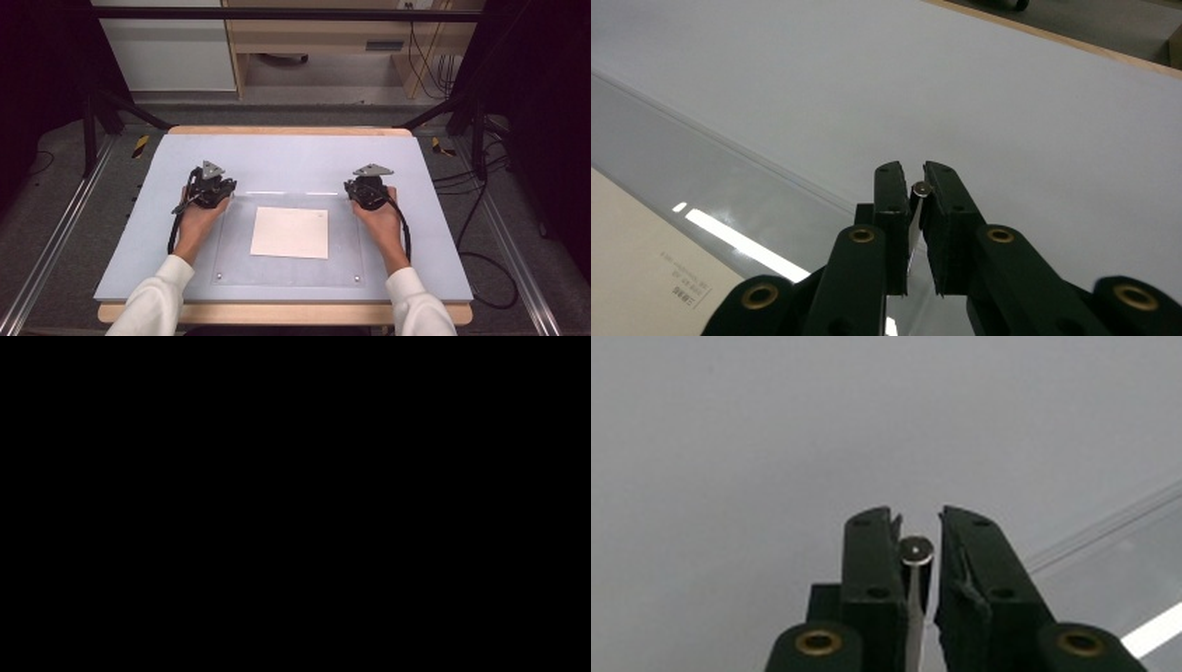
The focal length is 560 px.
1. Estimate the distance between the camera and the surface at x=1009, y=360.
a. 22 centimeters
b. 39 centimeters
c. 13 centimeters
a
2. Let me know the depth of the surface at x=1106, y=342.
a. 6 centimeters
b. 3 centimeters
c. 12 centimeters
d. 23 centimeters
d
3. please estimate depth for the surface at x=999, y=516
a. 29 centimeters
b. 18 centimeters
b
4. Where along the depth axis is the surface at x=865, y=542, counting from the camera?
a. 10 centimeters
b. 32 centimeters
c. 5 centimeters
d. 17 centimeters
a
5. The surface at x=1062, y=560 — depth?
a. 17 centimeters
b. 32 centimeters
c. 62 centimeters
a
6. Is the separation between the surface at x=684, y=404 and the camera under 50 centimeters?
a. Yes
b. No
a
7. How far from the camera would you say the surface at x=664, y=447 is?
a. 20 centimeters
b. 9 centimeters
a
